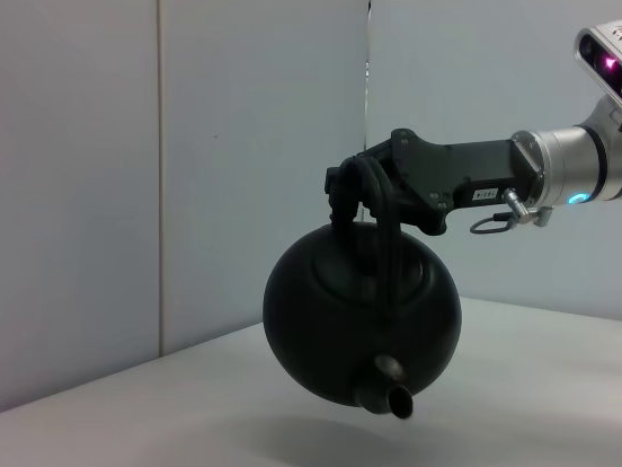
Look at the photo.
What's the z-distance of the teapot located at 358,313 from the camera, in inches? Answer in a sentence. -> The teapot located at 358,313 sits 15.4 in from the camera.
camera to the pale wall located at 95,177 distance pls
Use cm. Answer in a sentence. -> Looking through the camera, the pale wall located at 95,177 is about 57.7 cm away.
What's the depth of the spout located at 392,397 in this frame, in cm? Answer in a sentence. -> From the lens, the spout located at 392,397 is about 36.9 cm away.
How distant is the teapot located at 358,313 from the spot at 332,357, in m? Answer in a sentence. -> A string stretched from the spot at 332,357 to the teapot located at 358,313 would measure 0.029 m.
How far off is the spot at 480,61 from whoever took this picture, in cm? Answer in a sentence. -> Measured from the camera, the spot at 480,61 is 88.2 cm away.
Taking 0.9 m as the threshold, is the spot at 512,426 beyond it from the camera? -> no
